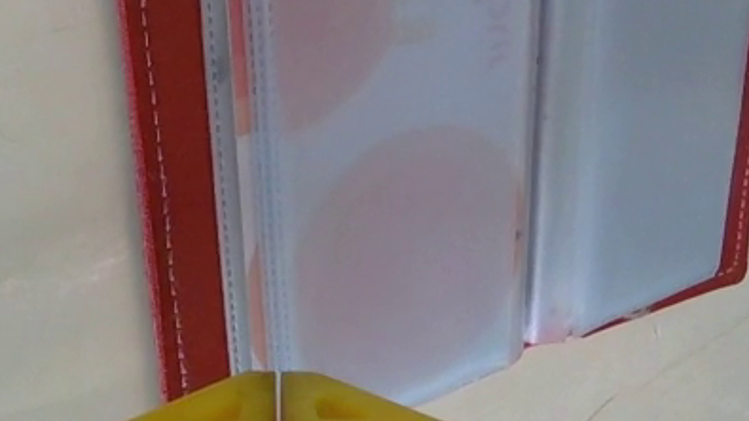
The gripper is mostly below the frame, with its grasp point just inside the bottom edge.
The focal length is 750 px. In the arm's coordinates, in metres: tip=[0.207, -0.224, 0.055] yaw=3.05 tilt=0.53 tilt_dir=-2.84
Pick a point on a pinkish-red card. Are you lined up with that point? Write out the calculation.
Pinkish-red card: pixel (399, 247)
Going straight down, the gripper lands at: (182, 304)
Offset right in the picture ~ 0.040 m
Offset up in the picture ~ 0.004 m
Picture right, in the arm's axes = (cos(yaw), sin(yaw)) = (cos(3.05), sin(3.05)) = (-0.996, 0.091)
Picture up, in the arm's axes = (-sin(yaw), cos(yaw)) = (-0.091, -0.996)
Move = offset right * picture right + offset up * picture up = 0.040 * (-0.996, 0.091) + 0.004 * (-0.091, -0.996) = (-0.040, 0.000) m
New position = tip + move = (0.207, -0.224) + (-0.040, 0.000) = (0.167, -0.224) m
Length of the move = sqrt((-0.040)**2 + 0.000**2) = 0.040 m
Lined up (within 0.02 m)? 0.040 >= 0.02, so no
